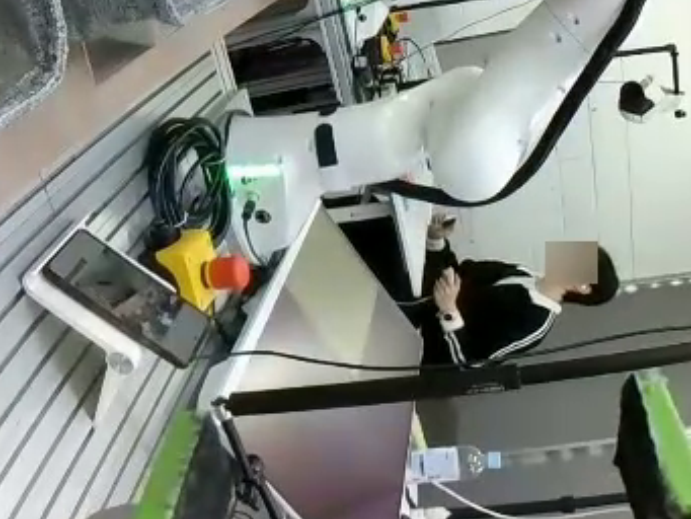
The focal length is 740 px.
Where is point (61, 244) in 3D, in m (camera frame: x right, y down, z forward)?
(-0.243, -0.011, 0.596)

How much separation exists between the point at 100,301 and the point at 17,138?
241 millimetres

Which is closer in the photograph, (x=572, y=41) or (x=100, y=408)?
(x=100, y=408)

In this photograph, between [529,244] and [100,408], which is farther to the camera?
[529,244]

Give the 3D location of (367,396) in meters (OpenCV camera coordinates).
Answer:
(0.019, 0.122, 0.645)

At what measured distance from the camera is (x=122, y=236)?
28.48 inches

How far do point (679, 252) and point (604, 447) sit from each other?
124.3 cm

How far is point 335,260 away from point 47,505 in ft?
2.38

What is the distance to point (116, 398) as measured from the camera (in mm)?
679

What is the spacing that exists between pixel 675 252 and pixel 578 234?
22.62 inches

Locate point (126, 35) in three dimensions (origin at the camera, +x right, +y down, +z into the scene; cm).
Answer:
(-15.9, -15.9, 49.4)

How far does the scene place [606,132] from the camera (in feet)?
11.30

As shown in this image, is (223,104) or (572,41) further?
(223,104)

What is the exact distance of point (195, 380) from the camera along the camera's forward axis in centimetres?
83.5

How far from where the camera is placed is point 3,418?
0.52m

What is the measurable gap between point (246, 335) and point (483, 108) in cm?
39.0

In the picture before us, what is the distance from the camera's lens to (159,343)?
0.59 metres

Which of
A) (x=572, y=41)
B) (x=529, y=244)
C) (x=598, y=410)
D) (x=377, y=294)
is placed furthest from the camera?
(x=529, y=244)

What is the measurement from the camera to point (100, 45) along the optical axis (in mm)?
464

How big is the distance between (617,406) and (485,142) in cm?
289.0

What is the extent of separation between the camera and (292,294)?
40.81 inches

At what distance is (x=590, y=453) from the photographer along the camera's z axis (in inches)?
124.77

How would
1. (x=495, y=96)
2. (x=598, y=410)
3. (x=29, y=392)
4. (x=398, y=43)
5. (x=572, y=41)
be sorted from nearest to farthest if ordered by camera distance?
(x=29, y=392) < (x=572, y=41) < (x=495, y=96) < (x=398, y=43) < (x=598, y=410)
